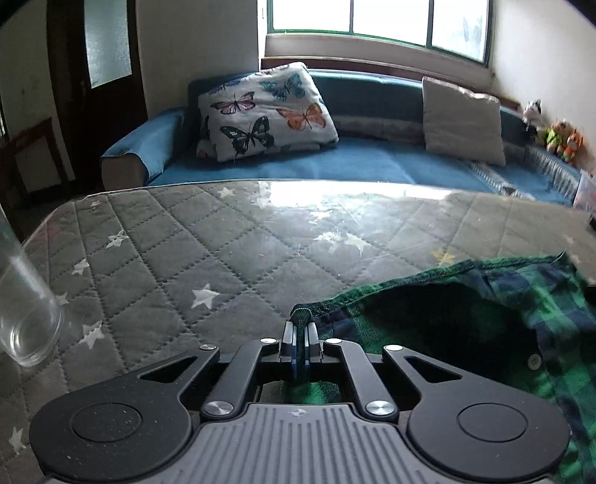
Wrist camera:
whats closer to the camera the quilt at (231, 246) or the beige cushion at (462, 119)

the quilt

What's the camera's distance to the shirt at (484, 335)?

about 16.2 cm

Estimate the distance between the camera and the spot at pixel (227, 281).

about 20.6 cm

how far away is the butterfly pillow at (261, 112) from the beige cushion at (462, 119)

about 114.8 cm

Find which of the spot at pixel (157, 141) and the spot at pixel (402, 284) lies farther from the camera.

the spot at pixel (157, 141)

